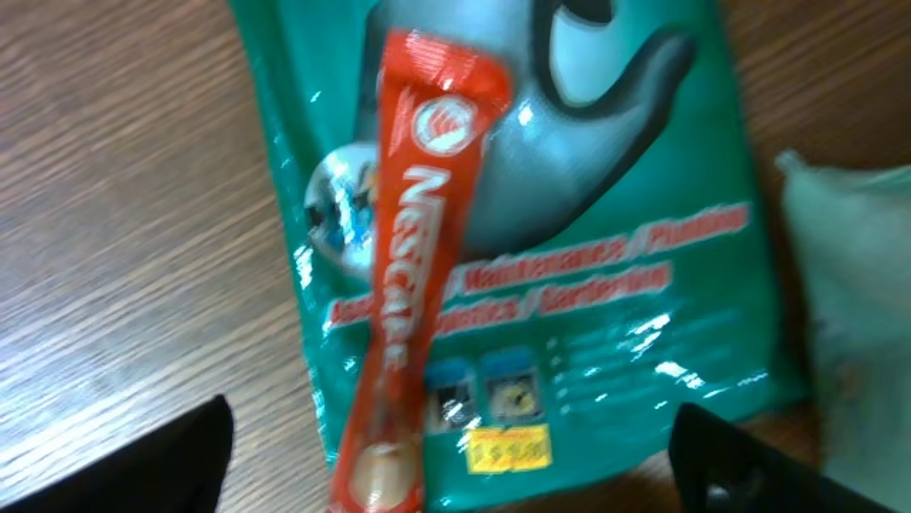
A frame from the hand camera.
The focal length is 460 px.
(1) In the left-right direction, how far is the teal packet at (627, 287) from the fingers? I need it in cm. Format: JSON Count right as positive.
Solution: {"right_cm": 5.0}
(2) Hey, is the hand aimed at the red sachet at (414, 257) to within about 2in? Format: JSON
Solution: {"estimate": true}
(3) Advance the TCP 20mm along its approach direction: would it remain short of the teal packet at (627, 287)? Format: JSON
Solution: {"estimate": true}
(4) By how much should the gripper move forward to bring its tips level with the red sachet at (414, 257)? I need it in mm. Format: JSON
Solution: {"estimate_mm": 39}
